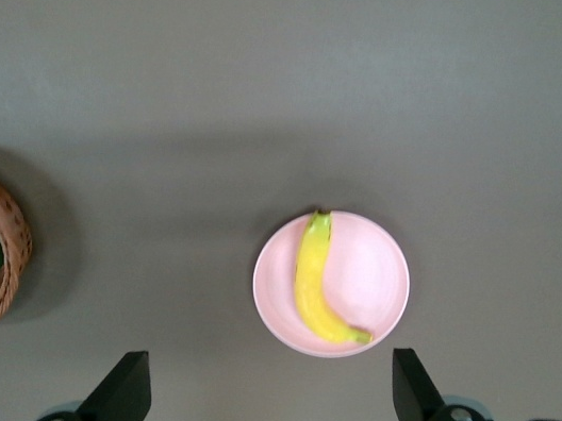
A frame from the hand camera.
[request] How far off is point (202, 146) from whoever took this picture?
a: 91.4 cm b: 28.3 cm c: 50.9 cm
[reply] c
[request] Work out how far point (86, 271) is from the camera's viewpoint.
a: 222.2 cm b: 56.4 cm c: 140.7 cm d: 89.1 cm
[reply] b
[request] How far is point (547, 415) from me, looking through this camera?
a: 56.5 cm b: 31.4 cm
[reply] a
